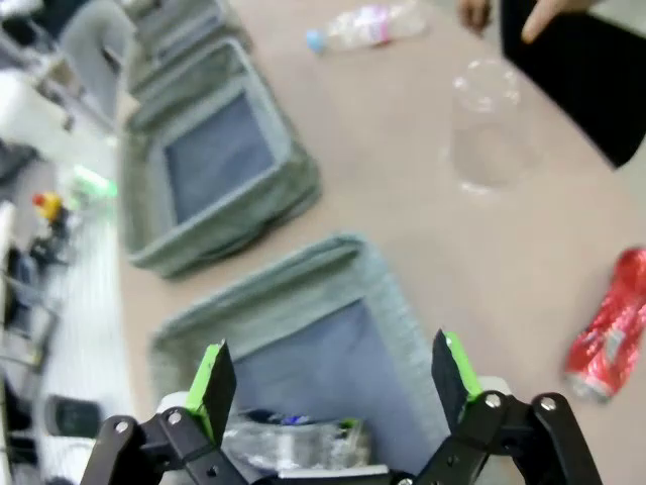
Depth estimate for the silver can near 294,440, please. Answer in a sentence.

The silver can near 294,440 is at a depth of 0.260 metres.

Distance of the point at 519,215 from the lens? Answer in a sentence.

Relative to the camera, the point at 519,215 sits at a depth of 0.318 metres.

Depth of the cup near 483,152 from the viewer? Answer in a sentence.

The cup near 483,152 is at a depth of 0.355 metres.

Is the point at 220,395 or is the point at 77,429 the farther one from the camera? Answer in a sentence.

Of the point at 220,395 and the point at 77,429, the camera is farther from the point at 77,429.

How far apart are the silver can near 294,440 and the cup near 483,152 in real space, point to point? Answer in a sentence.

The silver can near 294,440 and the cup near 483,152 sit about 0.329 metres from each other.

